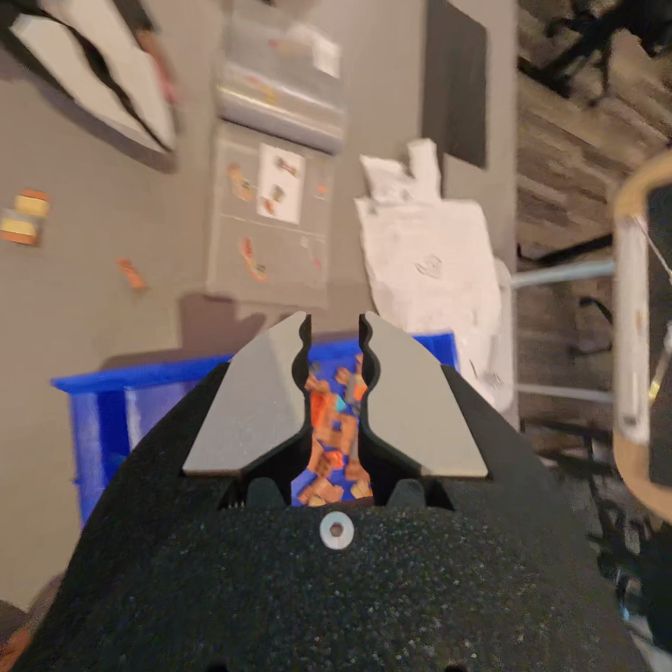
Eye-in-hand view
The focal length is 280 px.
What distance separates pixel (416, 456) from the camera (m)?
The estimated depth of pixel (416, 456) from the camera is 0.066 meters.
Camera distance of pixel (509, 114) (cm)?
The camera is separated from pixel (509, 114) by 47.0 centimeters.
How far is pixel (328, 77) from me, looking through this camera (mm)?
Seen from the camera, pixel (328, 77) lies at a depth of 329 millimeters.
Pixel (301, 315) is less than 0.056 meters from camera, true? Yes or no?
no
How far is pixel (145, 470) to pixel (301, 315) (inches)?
Going straight from pixel (145, 470) to pixel (301, 315) covers 3.0 inches.
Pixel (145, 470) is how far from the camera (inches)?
The distance from the camera to pixel (145, 470) is 2.5 inches.
